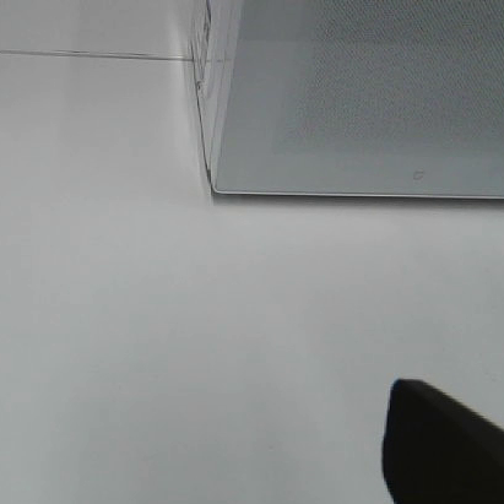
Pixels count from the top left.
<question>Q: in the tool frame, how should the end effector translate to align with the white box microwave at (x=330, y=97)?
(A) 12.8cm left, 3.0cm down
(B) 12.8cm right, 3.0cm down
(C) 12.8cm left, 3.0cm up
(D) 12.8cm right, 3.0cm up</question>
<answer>D</answer>
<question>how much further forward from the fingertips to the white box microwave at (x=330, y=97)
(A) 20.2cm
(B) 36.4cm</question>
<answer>B</answer>
